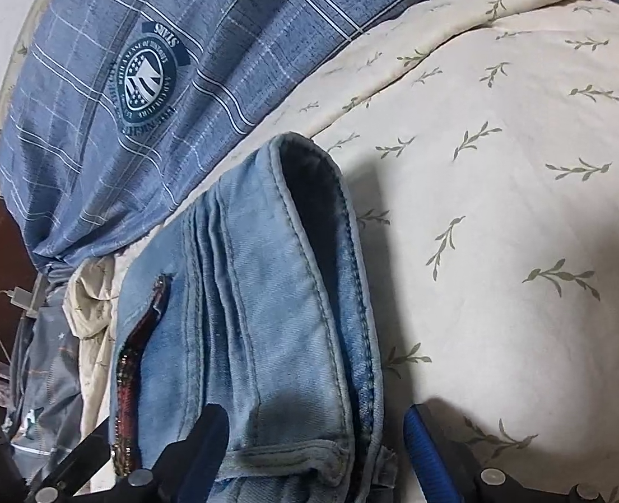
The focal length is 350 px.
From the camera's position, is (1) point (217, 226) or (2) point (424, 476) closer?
(2) point (424, 476)

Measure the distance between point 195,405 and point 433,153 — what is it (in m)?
0.166

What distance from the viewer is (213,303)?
0.156 metres

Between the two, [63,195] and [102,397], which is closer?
[102,397]

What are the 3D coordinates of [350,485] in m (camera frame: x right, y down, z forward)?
(0.013, 0.075, 0.092)

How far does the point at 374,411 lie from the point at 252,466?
46 mm

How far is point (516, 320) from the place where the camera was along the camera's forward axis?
0.320 ft

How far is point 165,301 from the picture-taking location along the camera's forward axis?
17.3 cm

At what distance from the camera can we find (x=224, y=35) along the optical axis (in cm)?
31.9

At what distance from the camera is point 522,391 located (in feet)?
0.283

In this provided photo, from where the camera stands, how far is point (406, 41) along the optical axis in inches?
8.60

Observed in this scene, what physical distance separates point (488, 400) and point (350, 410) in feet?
0.158

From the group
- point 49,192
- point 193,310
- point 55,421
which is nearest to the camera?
point 193,310

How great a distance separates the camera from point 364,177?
0.195 metres

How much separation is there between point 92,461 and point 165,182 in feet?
1.275

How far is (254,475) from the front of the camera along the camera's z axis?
0.094m

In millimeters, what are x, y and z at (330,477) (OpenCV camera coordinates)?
(6, 67, 87)

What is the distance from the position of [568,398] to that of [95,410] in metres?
0.561

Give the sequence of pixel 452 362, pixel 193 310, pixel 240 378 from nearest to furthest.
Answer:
1. pixel 452 362
2. pixel 240 378
3. pixel 193 310

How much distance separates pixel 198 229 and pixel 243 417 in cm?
9.3

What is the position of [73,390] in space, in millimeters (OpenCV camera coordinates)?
(-405, 214, 446)

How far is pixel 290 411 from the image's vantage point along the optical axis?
11.6 centimetres
